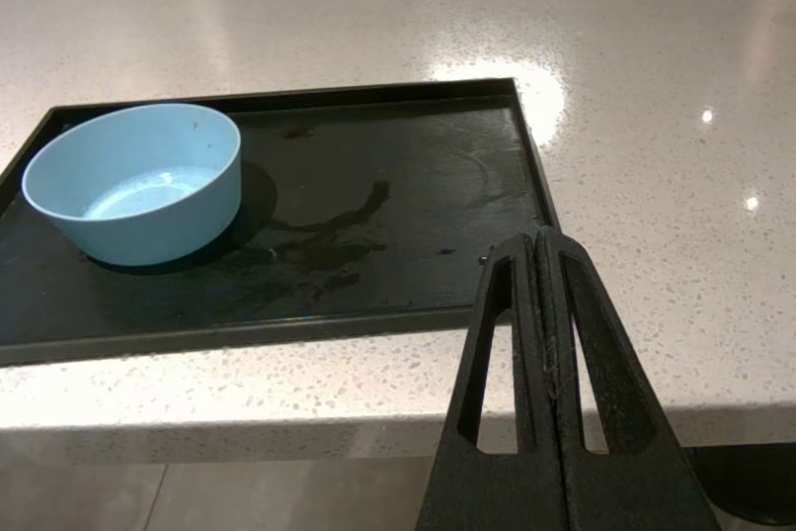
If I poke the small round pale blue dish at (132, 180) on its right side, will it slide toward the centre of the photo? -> no
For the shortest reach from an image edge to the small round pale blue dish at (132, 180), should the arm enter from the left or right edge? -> left
